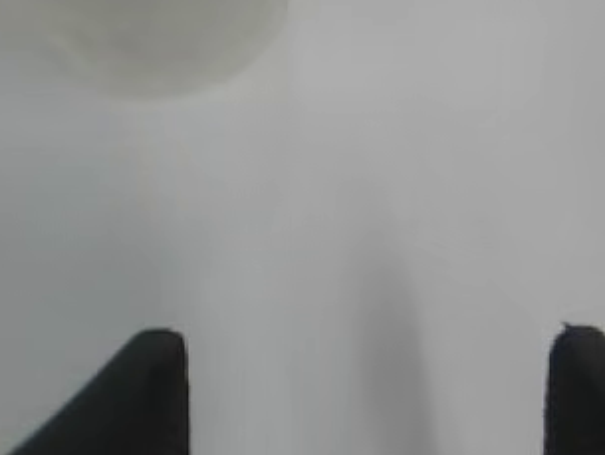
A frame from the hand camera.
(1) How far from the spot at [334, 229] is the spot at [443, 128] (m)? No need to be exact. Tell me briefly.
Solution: About 0.03 meters apart.
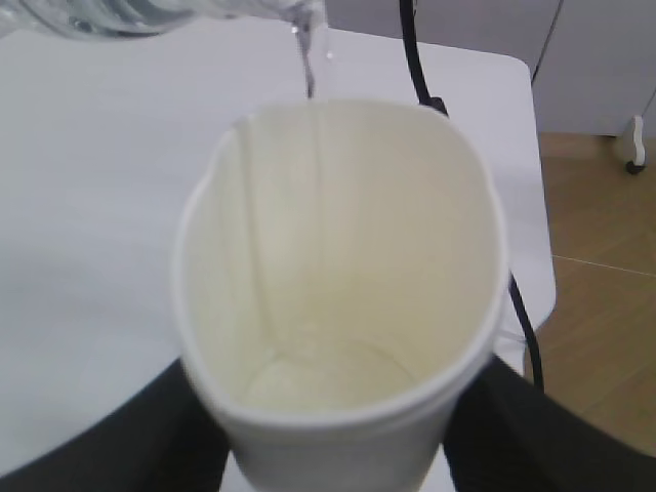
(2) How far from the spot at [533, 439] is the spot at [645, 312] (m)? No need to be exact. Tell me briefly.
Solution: About 1.31 meters apart.
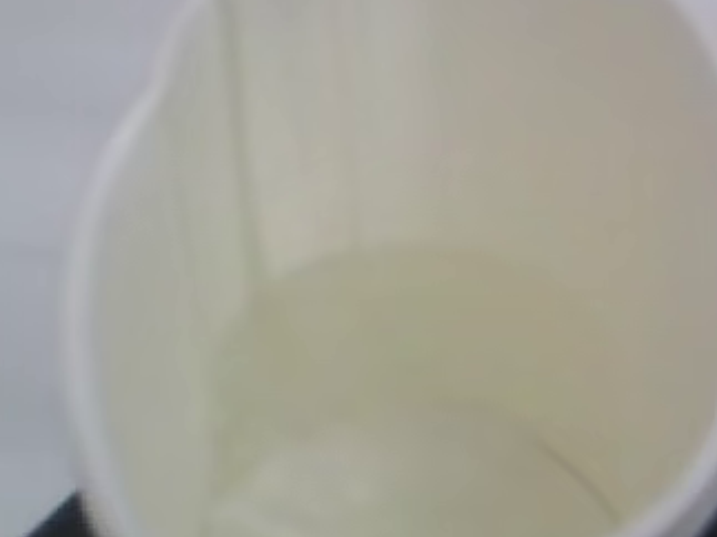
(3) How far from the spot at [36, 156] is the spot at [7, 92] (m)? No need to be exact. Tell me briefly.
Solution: About 0.04 meters apart.
